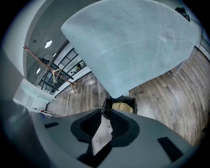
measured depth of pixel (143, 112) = 1.5 feet
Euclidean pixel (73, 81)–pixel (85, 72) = 2.0 feet
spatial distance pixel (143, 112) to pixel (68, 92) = 6.4 feet
